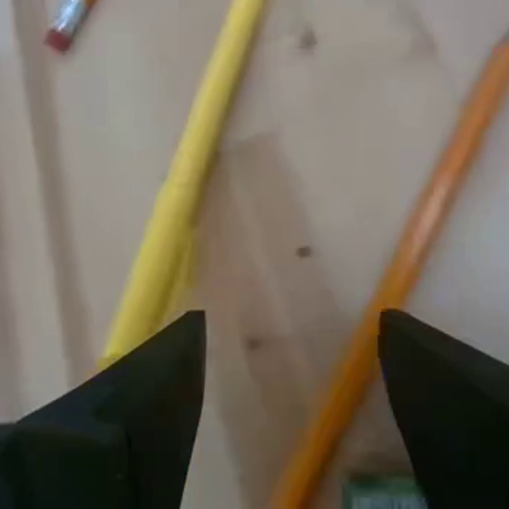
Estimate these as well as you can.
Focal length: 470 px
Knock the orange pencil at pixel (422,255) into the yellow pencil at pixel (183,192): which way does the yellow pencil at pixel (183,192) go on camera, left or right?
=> left
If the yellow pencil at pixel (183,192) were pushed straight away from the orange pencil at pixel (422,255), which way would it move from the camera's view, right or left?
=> left
